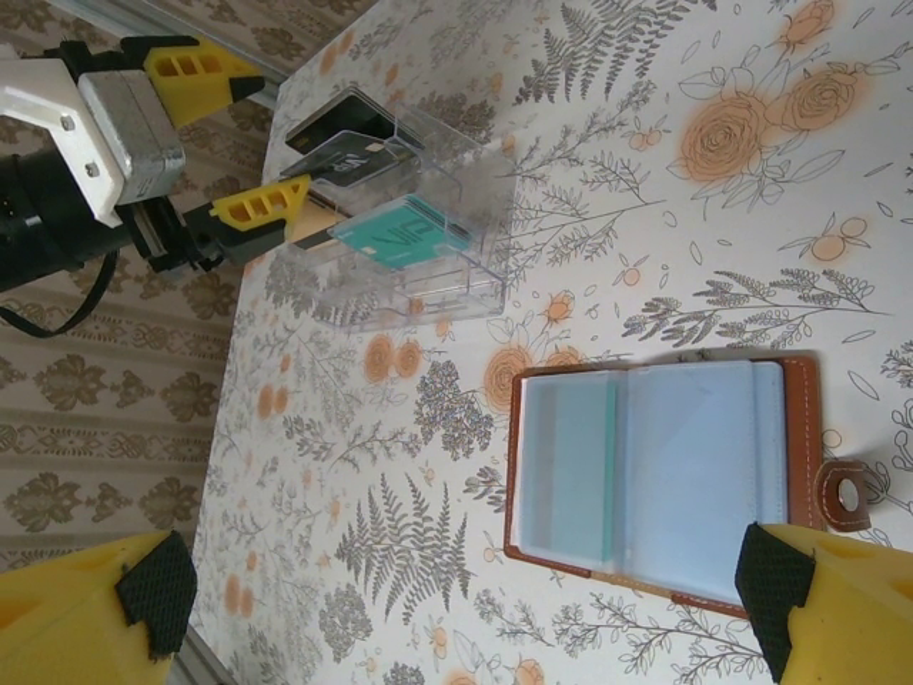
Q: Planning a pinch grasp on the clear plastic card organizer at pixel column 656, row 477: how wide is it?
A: approx. 0.096 m
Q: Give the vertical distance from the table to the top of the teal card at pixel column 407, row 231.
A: approx. 0.076 m
